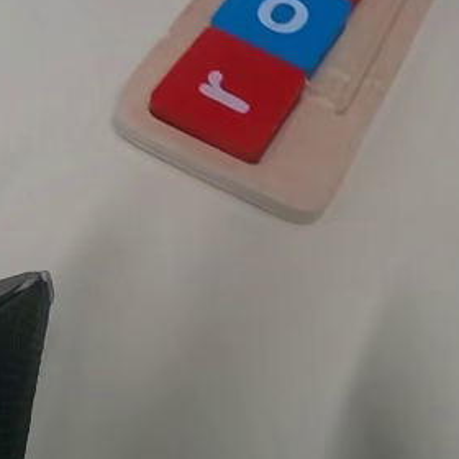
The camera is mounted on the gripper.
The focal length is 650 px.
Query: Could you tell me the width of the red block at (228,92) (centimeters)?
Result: 3.1 centimetres
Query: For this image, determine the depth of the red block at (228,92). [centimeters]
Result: 16.2 centimetres
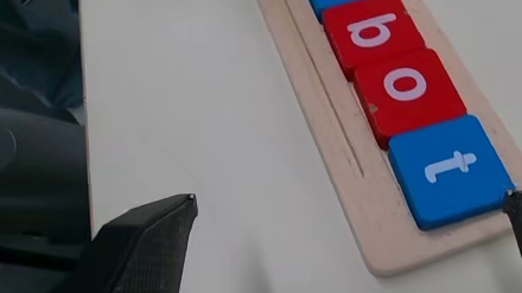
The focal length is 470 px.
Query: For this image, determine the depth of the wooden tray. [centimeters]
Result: 14.9 centimetres
